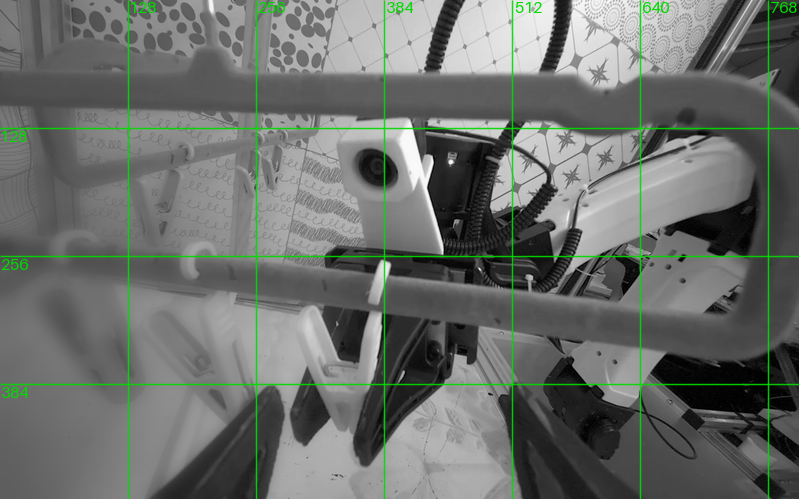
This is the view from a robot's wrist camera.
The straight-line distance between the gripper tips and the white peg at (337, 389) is 1in.
